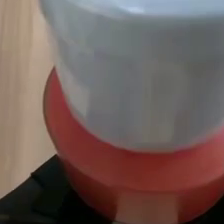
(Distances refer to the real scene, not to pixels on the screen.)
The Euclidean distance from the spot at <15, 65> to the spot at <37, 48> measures 2.1 cm.
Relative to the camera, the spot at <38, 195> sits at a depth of 6.6 cm.
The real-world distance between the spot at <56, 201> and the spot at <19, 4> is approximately 22.5 cm.
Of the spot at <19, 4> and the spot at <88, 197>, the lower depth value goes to the spot at <88, 197>.
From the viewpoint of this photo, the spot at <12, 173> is 20.7 cm away.
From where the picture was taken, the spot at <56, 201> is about 6.4 cm away.
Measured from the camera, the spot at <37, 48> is 24.0 cm away.
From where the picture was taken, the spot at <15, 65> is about 23.4 cm away.
